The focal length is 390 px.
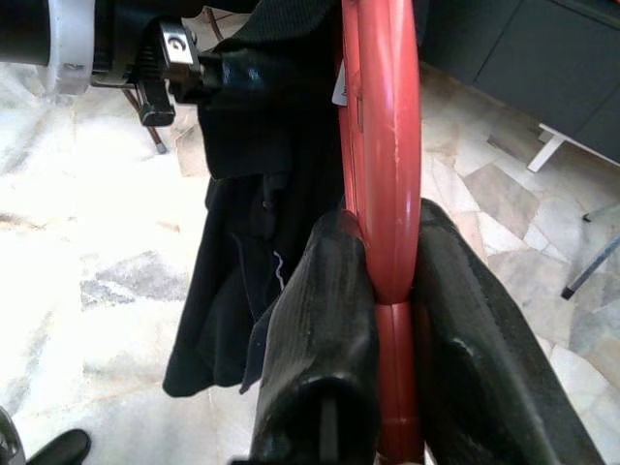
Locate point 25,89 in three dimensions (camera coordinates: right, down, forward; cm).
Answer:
(-94.1, -46.0, 130.4)

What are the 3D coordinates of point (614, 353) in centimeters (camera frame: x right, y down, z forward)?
(84.2, 34.4, 107.1)

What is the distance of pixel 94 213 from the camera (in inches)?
41.51

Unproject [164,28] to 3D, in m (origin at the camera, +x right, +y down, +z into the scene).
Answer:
(-0.049, -0.068, 0.132)

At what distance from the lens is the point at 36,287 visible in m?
0.91

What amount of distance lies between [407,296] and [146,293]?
98.0 cm

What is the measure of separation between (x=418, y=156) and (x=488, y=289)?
0.94 inches

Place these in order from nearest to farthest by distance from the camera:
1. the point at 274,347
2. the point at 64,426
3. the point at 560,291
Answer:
1. the point at 274,347
2. the point at 64,426
3. the point at 560,291

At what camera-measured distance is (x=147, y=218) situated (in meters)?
1.07

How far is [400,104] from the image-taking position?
0.06m

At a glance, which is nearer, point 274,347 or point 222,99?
point 274,347

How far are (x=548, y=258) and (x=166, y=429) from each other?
1.20m

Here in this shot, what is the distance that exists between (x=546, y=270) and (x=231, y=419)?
1028mm

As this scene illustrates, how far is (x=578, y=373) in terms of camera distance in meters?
1.01

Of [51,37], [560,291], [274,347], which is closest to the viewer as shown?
[274,347]

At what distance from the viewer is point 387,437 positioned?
6.4cm

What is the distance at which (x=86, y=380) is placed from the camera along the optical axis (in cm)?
81.1

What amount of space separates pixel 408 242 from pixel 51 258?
110.6 centimetres

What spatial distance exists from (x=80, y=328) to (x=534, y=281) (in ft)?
4.04

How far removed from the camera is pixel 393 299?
66mm

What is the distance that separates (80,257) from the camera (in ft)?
3.19

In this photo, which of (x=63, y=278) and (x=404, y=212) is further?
(x=63, y=278)

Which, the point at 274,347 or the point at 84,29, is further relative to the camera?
the point at 84,29
